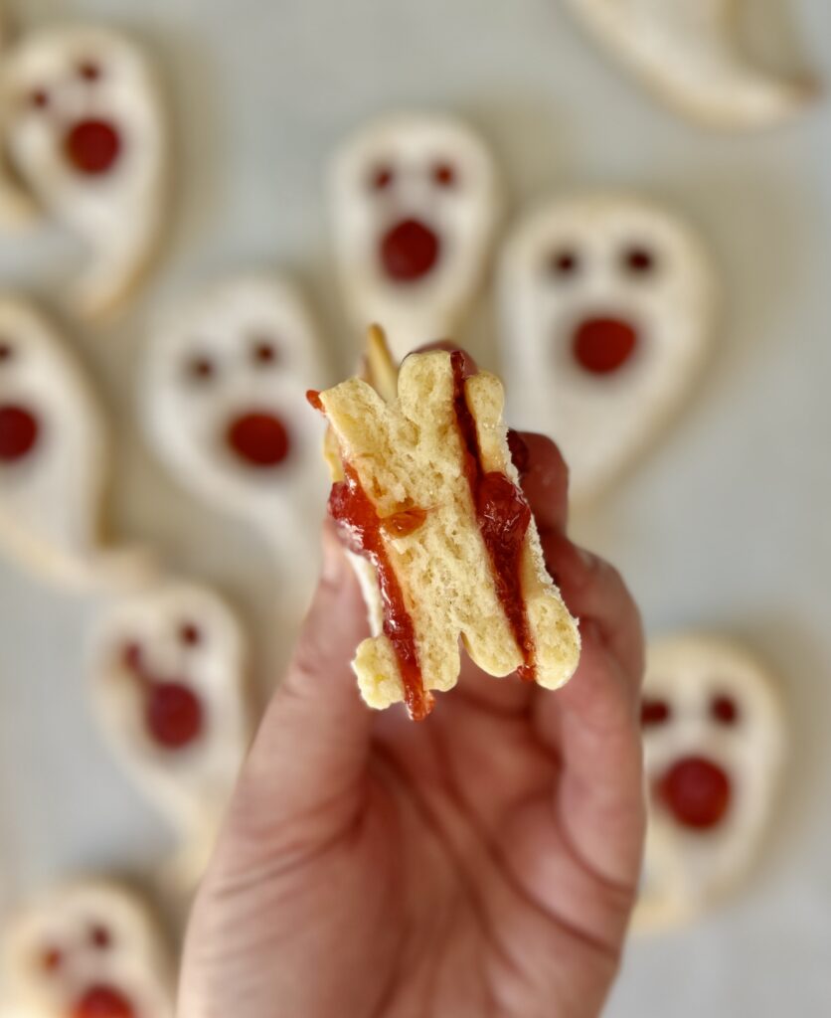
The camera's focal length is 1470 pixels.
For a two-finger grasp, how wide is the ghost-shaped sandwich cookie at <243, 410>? About 4.9 cm
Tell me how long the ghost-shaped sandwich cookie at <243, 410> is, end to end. About 8.5 cm
